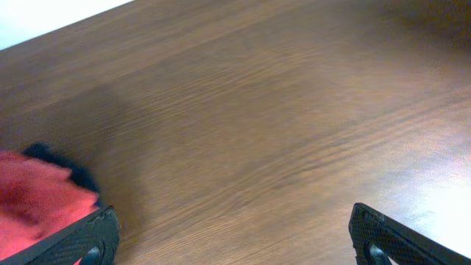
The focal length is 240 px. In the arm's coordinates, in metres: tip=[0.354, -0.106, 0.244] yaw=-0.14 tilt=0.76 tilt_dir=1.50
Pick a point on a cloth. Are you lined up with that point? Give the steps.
Cloth: pixel (45, 202)
Going straight down, the gripper lands at: (246, 210)
Gap right in the picture ≈ -0.211 m
Gap up in the picture ≈ 0.007 m
Picture right, in the arm's axes = (cos(yaw), sin(yaw)) = (cos(-0.14), sin(-0.14)) = (0.990, -0.140)
Picture up, in the arm's axes = (-sin(yaw), cos(yaw)) = (0.140, 0.990)
Move = gap right × picture right + gap up × picture up = -0.211 × (0.990, -0.140) + 0.007 × (0.140, 0.990) = (-0.208, 0.036) m
Goal = tip + move = (0.354, -0.106) + (-0.208, 0.036) = (0.146, -0.070) m
Length of the move = √((-0.208)² + 0.036²) = 0.211 m
Lined up (within 0.02 m)? 0.211 ≥ 0.02, so no
